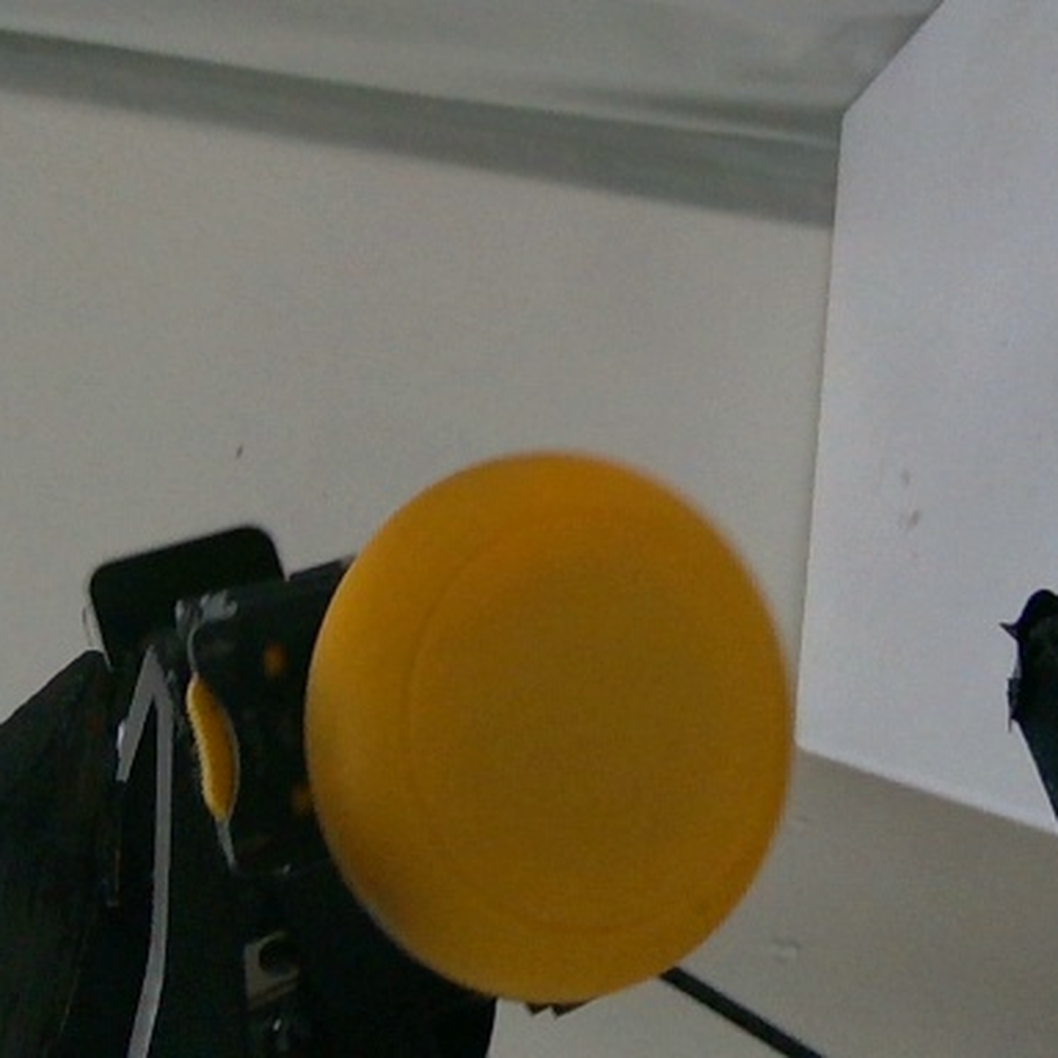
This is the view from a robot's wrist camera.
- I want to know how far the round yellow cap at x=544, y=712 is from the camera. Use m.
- 0.080 m
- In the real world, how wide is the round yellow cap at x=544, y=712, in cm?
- 3.8 cm
